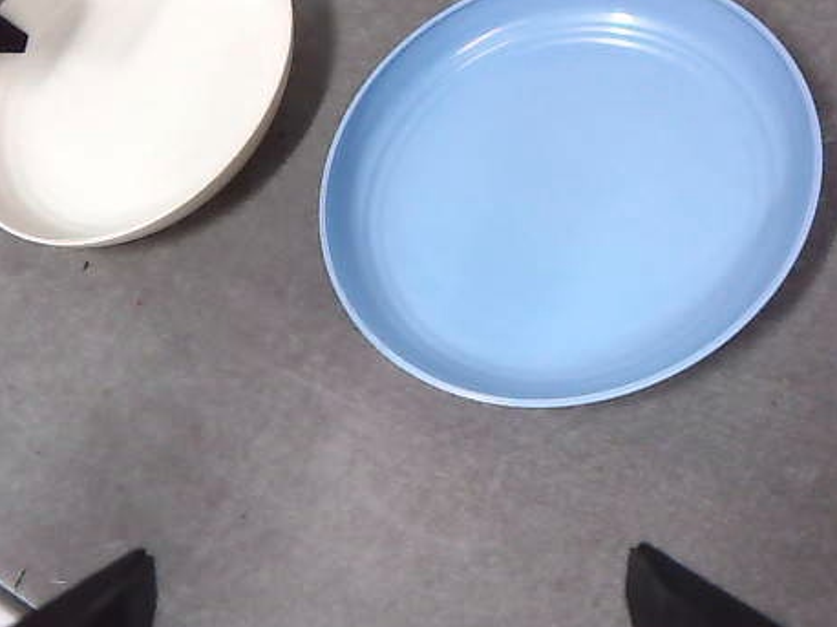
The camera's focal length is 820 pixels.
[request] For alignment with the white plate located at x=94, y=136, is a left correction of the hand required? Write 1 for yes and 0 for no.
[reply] 1
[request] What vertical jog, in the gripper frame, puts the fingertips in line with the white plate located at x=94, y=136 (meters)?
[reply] 0.032 m up
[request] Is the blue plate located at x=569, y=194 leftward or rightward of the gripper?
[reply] right
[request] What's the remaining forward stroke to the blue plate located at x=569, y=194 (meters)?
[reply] 0.253 m
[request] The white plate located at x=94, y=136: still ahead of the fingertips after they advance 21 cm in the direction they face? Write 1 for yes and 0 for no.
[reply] 1
